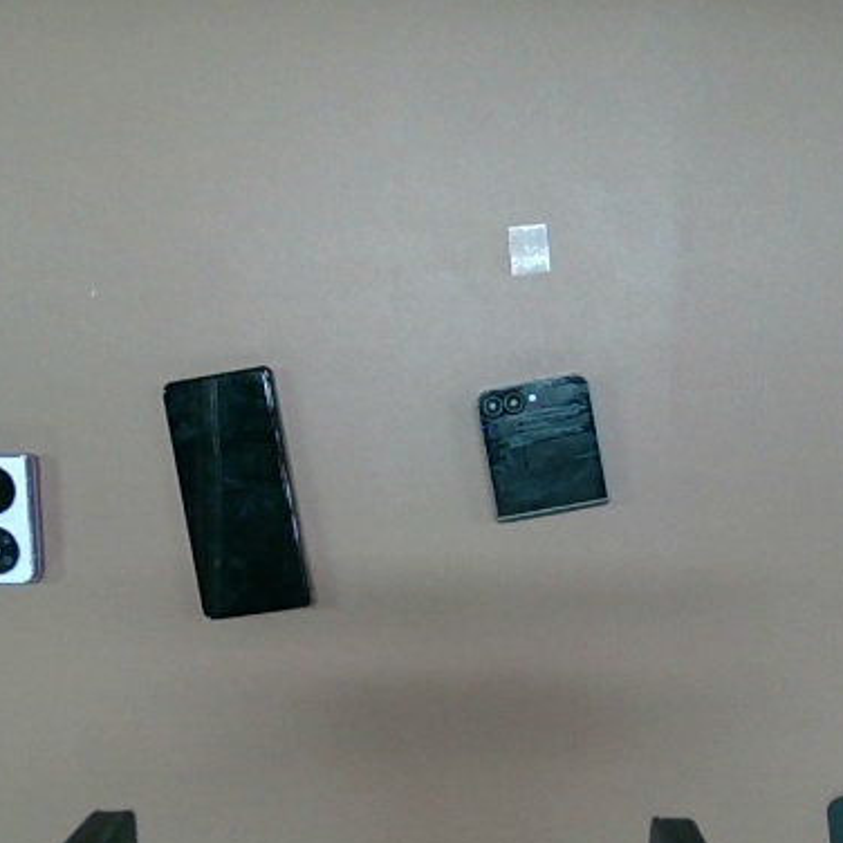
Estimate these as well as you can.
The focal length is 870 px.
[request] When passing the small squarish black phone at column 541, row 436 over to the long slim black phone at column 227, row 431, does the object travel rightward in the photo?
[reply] no
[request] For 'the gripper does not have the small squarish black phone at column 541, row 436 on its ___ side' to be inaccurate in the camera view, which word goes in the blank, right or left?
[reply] right
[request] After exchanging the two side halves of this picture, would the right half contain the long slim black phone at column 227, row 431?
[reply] yes
